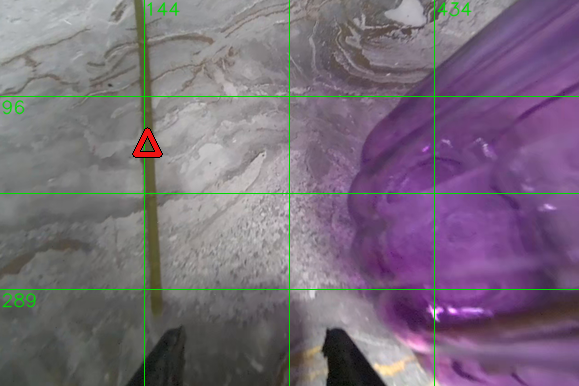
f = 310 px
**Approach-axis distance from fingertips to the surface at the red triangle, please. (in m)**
0.066 m

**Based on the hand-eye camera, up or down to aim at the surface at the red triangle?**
Up

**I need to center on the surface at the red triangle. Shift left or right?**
Left

